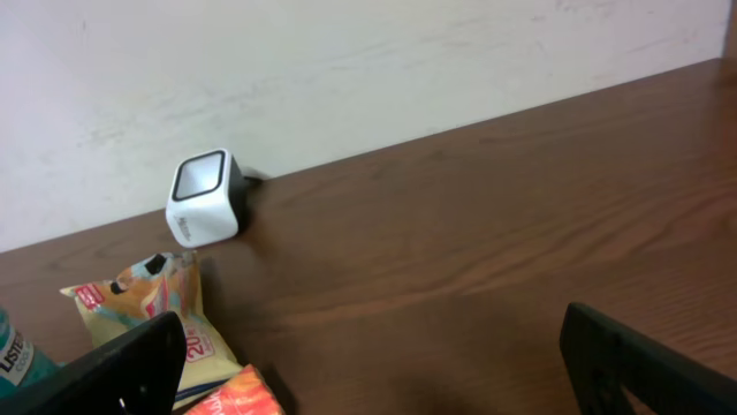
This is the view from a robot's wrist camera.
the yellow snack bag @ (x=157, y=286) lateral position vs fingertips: left by 20.9 cm
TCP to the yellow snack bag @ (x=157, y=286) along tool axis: 23.0 cm
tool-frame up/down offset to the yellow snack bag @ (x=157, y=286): down by 15.6 cm
